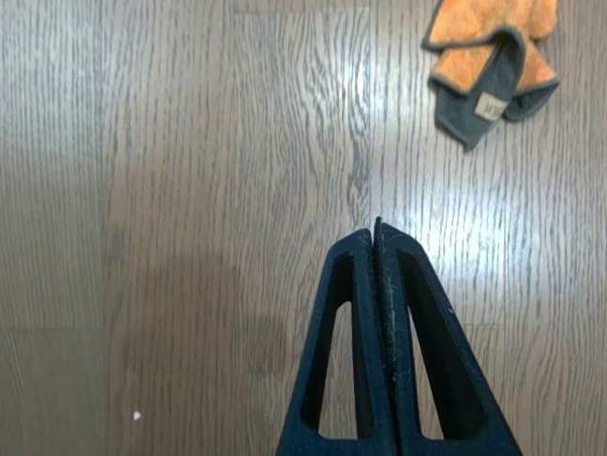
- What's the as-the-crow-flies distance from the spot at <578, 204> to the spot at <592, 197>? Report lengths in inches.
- 0.6 inches.
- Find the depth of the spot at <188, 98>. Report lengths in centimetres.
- 58.6 centimetres.
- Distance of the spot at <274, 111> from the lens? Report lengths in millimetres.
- 581 millimetres.
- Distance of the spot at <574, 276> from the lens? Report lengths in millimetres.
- 558 millimetres.
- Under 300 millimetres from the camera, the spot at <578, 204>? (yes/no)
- No.
